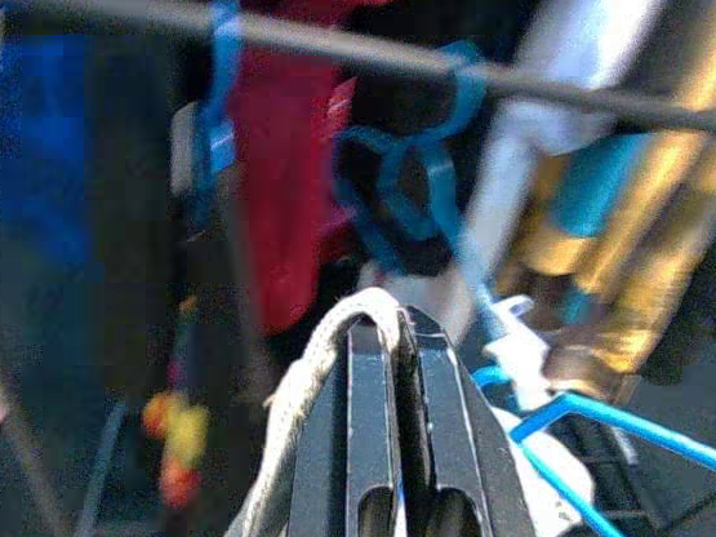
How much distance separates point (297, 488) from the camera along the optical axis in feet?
0.223

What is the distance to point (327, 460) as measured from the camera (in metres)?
0.071

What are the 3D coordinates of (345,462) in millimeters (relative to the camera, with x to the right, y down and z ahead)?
(-2, 26, 70)

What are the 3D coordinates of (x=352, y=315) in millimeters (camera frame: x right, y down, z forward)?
(-1, 9, 102)

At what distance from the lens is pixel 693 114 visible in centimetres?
29.4

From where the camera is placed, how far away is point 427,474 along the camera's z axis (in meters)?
0.071

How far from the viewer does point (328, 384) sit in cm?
8.2

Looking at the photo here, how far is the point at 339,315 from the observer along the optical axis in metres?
0.104

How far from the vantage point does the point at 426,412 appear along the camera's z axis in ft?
0.254

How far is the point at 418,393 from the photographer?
0.082m

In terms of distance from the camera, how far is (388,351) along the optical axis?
0.090 m
